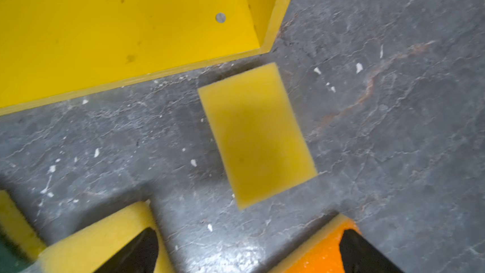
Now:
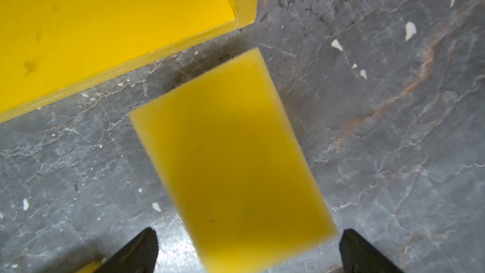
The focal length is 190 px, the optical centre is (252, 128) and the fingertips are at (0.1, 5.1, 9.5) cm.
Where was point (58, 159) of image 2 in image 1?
[128, 122]
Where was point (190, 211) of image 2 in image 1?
[229, 151]
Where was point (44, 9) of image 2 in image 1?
[146, 27]
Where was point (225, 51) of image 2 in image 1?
[250, 66]
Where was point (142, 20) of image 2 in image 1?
[205, 41]
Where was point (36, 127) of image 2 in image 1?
[117, 99]
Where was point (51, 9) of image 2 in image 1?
[150, 27]
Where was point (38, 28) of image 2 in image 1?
[139, 37]
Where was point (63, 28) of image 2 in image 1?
[155, 39]
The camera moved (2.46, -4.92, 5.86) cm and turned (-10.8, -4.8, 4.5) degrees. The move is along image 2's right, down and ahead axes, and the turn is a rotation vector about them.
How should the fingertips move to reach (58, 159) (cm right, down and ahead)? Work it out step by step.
Same point in image 1: (128, 122)
Lens distortion: small
Without the rotation = (128, 122) rotated by (10.8, 4.8, -4.5) degrees = (146, 96)
Shift in x = 146 - 58 = 88 px
Pixels from centre = 146 - 252 = -106 px
Depth = (focal length · move right - pixels from centre · move ahead) / shift = (190 · 2.46 - (-106) · 5.86) / 88 = (467.4 - (-621.16)) / 88 = 1088.56 / 88 = 12.4 cm
Right of the camera ≈ -12.7 cm
Down from the camera ≈ 1.8 cm
From the fingertips = (right, down, depth) - fingertips = (-12.7, 1.8, 12.4) - (0.1, 5.1, 9.5) = (-12.8, -3.3, 2.9) cm
If I closed now, would that point be between the fingertips? no
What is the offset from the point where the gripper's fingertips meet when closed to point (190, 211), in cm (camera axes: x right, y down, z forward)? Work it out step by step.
Same point in image 1: (229, 151)
Lens distortion: small
Without the rotation = (229, 151) rotated by (10.8, 4.8, -4.5) degrees = (246, 116)
Shift in y = 116 - 211 = -95 px
Pixels from centre = 116 - 128 = -12 px
Depth = (focal length · move down - pixels from centre · move ahead) / shift = (190 · (-4.92) - (-12) · 5.86) / (-95) = (-934.8 - (-70.32)) / (-95) = -864.48 / (-95) = 9.1 cm
Right of the camera ≈ -3.0 cm
Down from the camera ≈ 3.7 cm
From the fingertips = (right, down, depth) - fingertips = (-3.0, 3.7, 9.1) - (0.1, 5.1, 9.5) = (-3.1, -1.4, -0.4) cm
If I closed now, would that point be between the fingertips? maybe
